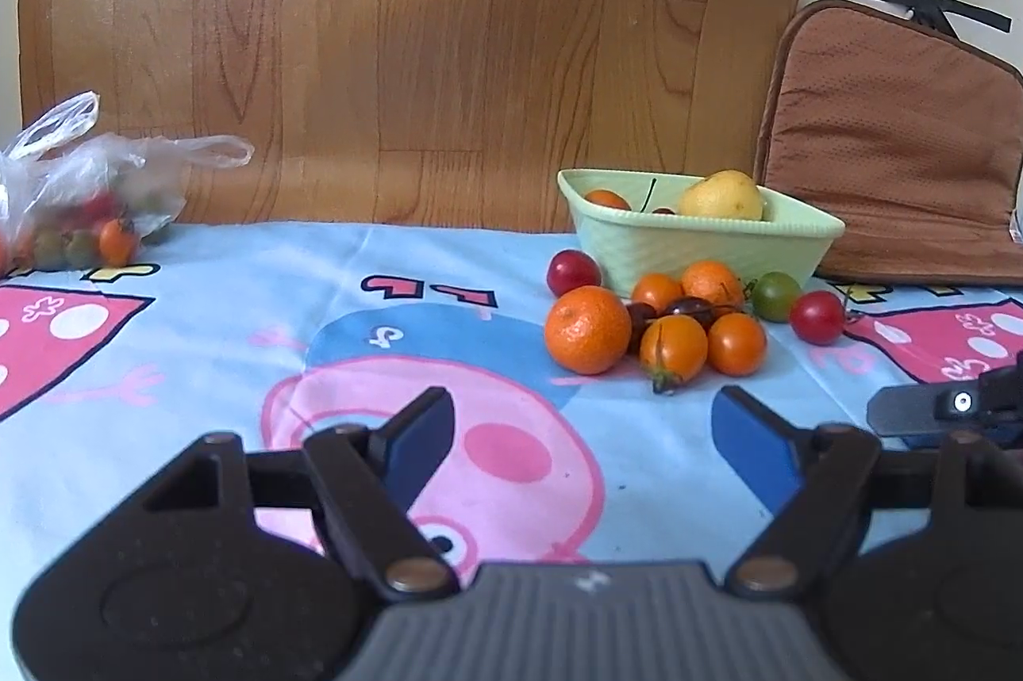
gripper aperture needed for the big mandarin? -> ~0.038 metres.
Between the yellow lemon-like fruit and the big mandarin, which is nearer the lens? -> The big mandarin.
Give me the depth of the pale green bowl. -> ~0.321 metres.
